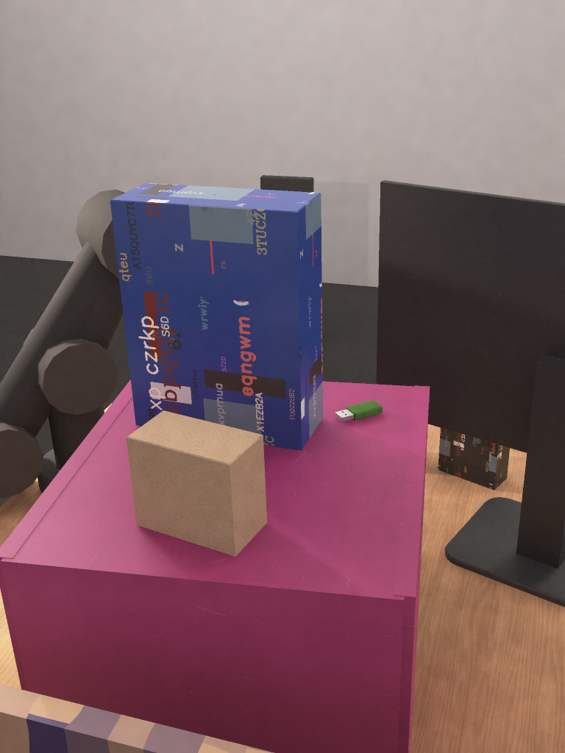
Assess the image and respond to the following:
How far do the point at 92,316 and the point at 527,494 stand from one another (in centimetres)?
61.7

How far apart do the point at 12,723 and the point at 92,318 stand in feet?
2.336

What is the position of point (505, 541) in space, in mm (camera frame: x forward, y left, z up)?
(1134, -291, -216)

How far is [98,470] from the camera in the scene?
705mm

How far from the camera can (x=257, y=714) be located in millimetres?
619

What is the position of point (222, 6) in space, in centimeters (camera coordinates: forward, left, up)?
(412.4, 28.5, 176.1)

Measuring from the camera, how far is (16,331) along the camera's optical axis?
4063 mm

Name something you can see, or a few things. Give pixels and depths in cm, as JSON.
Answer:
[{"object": "USB stick", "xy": [360, 411], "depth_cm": 76.8}]

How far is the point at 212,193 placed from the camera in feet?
2.280

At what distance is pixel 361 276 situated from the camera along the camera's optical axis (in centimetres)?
447.5

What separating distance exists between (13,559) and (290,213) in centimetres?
31.5

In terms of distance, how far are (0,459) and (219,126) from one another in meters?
3.478

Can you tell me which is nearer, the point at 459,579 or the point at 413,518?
the point at 413,518

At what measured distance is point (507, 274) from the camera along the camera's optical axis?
100.6 cm

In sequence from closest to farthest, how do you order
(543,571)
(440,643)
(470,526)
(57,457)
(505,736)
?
(505,736)
(440,643)
(543,571)
(470,526)
(57,457)

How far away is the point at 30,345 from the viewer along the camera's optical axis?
119.1 cm

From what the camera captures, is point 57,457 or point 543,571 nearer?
point 543,571

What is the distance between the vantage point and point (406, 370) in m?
1.140
